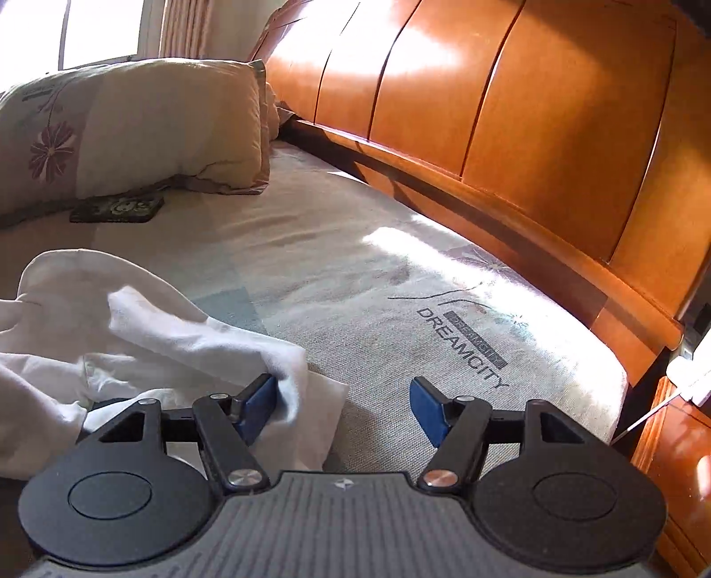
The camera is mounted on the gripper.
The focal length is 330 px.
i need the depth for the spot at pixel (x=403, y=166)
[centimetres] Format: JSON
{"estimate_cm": 53.8}
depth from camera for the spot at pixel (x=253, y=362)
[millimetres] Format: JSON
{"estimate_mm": 132}
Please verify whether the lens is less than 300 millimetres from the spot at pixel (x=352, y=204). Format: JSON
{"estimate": false}
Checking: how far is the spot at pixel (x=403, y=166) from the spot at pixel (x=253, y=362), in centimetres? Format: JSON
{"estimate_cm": 50.7}
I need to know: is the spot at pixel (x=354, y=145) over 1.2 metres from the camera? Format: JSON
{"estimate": false}
